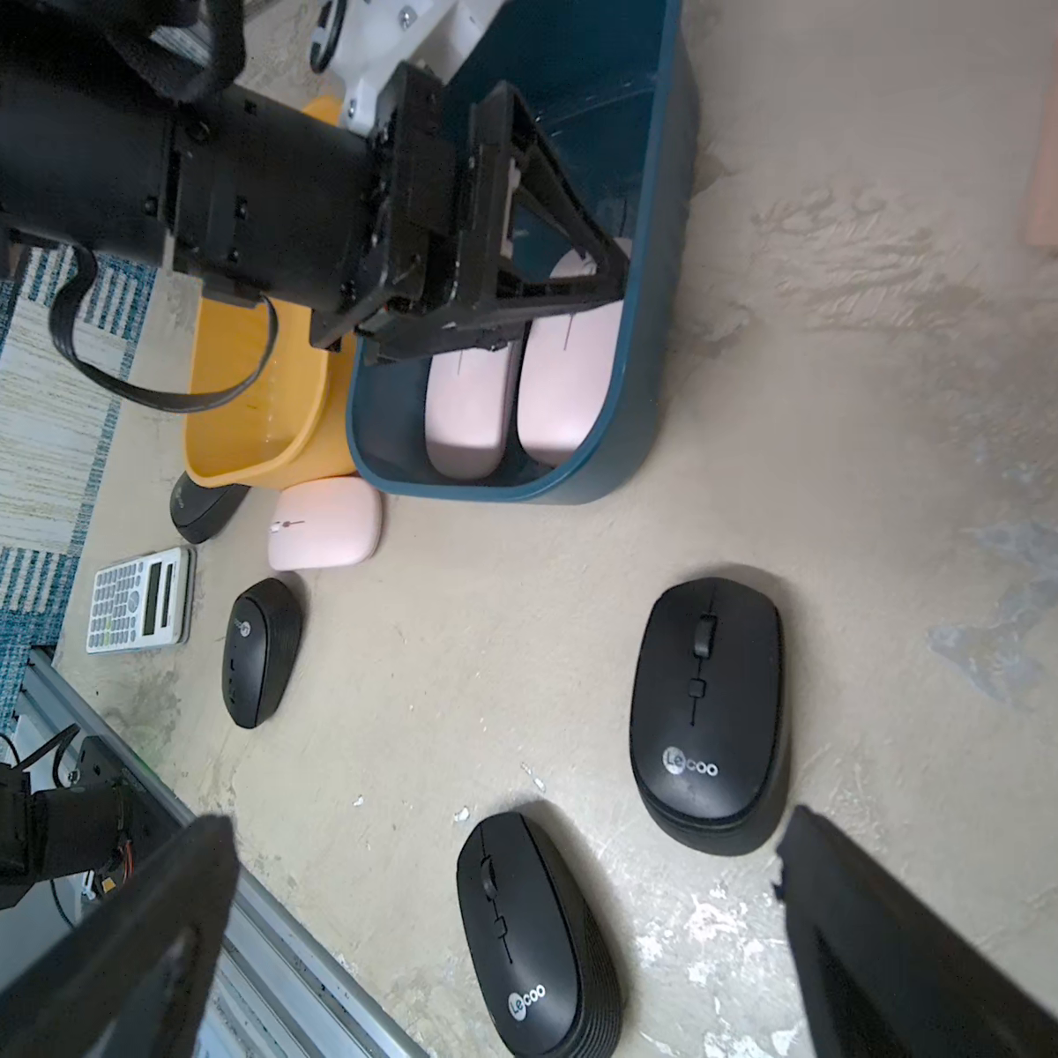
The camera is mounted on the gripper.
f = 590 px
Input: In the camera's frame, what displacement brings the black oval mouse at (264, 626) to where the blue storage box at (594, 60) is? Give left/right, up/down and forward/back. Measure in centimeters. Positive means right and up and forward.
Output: +21.1, +29.9, -8.0
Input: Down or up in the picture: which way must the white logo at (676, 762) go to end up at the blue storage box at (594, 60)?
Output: up
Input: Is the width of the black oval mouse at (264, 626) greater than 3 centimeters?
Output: yep
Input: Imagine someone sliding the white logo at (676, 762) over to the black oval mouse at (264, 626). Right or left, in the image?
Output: left
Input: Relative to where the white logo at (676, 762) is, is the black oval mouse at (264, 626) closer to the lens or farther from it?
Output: farther
